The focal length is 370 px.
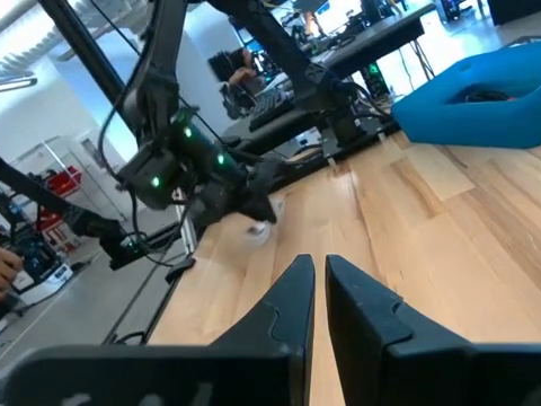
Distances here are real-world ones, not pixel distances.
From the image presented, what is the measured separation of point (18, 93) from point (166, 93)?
15.268 ft

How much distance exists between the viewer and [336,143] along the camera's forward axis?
0.732m

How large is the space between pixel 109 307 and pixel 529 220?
9.966 ft

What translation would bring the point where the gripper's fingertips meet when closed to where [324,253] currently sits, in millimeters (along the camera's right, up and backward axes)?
(53, -45, -353)

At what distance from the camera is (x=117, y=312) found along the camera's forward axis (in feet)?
8.835

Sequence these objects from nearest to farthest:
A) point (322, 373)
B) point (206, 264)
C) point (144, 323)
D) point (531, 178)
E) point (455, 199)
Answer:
point (322, 373), point (531, 178), point (455, 199), point (144, 323), point (206, 264)

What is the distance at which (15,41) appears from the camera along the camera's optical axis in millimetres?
3836

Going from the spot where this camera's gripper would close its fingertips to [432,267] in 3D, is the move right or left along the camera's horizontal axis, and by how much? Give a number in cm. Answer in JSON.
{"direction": "right", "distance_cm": 13.7}

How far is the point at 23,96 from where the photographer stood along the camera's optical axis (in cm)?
417.0

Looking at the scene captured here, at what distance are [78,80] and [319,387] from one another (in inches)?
186.18

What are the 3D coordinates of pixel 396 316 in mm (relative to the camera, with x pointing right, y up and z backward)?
(24, -21, -67)

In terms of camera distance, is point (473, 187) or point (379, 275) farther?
point (473, 187)

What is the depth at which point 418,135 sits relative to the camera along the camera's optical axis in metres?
0.576

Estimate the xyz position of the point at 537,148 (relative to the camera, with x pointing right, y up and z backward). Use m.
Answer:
(0.307, 0.063, -0.402)

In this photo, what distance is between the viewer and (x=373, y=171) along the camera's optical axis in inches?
23.17

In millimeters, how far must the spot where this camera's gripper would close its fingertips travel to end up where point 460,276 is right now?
254

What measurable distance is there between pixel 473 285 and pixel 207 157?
14.38 inches

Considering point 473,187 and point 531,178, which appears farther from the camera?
point 473,187

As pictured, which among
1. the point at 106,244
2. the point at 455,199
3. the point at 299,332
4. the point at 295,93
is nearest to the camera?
the point at 299,332

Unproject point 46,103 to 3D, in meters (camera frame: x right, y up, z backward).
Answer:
(-2.510, 1.122, -4.211)

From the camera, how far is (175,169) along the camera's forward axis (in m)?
0.500

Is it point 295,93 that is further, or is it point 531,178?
point 295,93

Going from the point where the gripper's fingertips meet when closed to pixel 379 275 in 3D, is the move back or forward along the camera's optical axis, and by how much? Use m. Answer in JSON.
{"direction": "forward", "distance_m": 0.259}

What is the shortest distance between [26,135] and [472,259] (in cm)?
500.0

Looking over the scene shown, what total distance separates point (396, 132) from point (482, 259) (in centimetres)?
41.4

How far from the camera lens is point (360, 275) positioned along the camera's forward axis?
0.286 feet

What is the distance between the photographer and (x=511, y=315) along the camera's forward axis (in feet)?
0.829
